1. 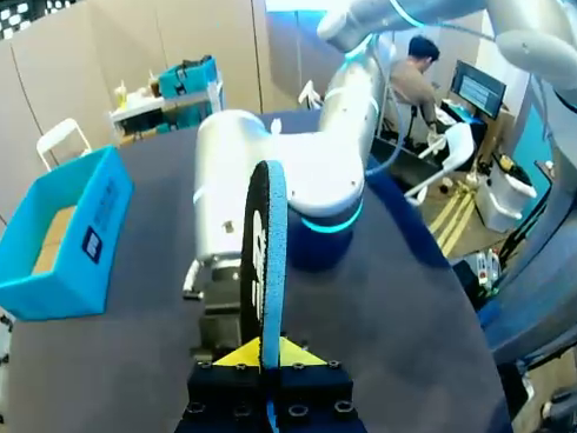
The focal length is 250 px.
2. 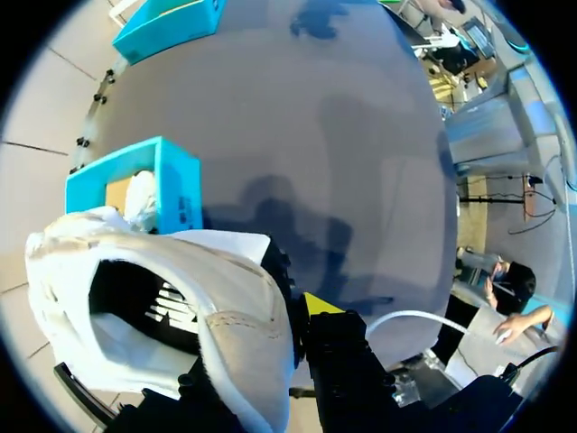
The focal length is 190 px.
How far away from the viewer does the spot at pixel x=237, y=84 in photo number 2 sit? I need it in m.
0.332 m
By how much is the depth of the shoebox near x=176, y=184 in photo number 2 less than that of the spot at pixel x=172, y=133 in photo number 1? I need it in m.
0.535 m
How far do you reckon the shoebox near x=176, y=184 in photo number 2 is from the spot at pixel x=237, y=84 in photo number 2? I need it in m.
0.260 m
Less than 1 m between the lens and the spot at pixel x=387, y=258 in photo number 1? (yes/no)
yes
